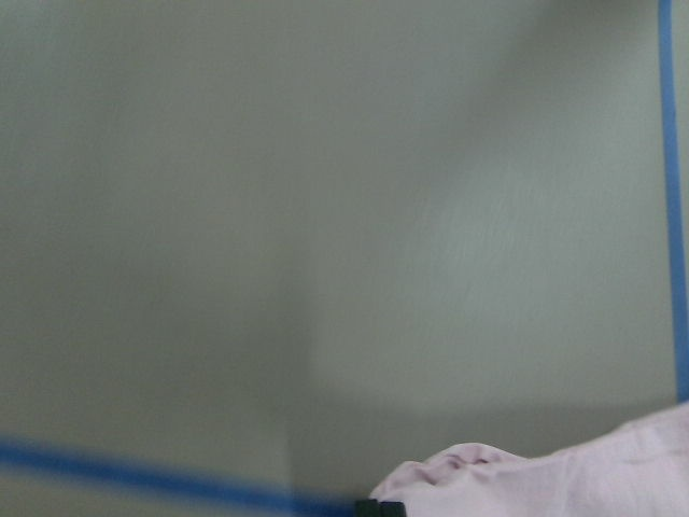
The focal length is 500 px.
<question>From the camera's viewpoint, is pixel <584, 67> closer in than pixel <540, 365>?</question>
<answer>no</answer>
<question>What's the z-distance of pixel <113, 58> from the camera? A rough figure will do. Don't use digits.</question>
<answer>two hundred forty-six millimetres</answer>
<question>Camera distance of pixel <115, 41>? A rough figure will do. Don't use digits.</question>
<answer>two hundred forty-nine millimetres</answer>
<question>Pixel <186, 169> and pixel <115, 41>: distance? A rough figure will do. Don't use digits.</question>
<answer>seventy-seven millimetres</answer>
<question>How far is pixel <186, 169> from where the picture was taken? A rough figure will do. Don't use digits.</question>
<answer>two hundred thirty-seven millimetres</answer>
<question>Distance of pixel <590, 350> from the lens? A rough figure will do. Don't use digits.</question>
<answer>two hundred fifty millimetres</answer>
